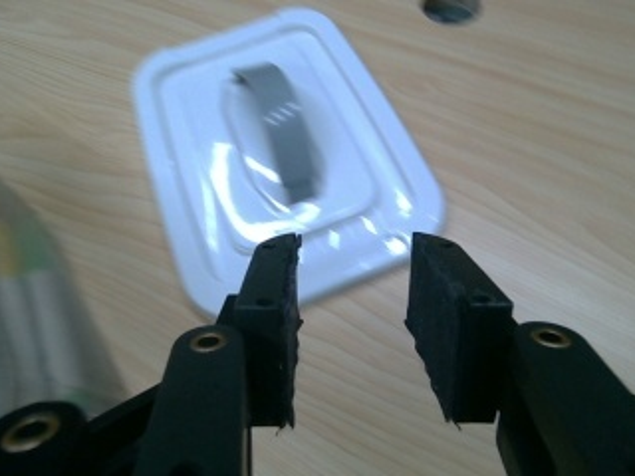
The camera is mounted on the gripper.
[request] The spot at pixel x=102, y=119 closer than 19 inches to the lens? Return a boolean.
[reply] true
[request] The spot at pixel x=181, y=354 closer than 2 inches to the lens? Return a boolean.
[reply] false
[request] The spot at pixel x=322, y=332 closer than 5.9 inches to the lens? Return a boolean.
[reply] false
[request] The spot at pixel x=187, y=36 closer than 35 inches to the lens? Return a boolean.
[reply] true
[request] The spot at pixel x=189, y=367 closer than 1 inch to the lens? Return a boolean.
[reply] false
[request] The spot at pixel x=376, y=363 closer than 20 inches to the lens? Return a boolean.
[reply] true
